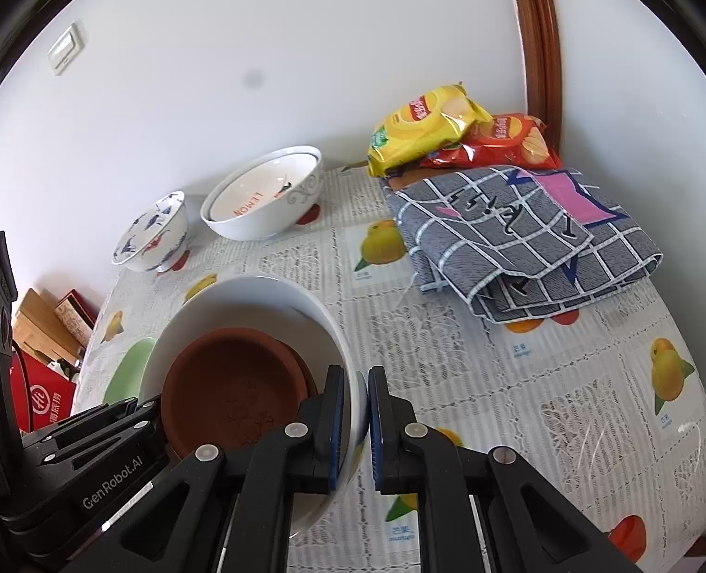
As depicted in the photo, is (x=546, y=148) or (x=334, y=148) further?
(x=334, y=148)

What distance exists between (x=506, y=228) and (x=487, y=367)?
5.49 inches

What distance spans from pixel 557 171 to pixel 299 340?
358mm

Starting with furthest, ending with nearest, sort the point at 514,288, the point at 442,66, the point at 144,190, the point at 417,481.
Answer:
the point at 144,190 > the point at 442,66 > the point at 514,288 > the point at 417,481

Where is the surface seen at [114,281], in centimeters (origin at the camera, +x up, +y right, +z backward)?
(2.0, -55.3, -49.9)

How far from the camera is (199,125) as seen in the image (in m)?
0.401

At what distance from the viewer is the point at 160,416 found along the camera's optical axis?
4.04 inches

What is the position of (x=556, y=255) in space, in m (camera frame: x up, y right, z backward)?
(0.031, 0.187, -0.217)

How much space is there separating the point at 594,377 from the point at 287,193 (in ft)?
1.205

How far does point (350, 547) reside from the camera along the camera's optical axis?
143 mm

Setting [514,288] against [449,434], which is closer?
[449,434]

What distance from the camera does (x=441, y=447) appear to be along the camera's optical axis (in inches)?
2.61

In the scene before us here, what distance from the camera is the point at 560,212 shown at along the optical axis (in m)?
0.239

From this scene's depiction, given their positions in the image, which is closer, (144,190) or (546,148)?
(546,148)

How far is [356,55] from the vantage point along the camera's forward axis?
0.359 meters

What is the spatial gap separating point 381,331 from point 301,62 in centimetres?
43.3

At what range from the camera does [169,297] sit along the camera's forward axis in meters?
0.381

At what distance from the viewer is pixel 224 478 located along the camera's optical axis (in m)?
0.059

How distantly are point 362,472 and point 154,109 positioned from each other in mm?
614

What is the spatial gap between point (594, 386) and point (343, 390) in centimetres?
21.6

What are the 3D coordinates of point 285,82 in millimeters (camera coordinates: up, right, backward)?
(339, -111, -380)

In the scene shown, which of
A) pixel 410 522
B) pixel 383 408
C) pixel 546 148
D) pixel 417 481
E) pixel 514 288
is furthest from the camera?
pixel 546 148

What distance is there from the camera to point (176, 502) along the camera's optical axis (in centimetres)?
4.6
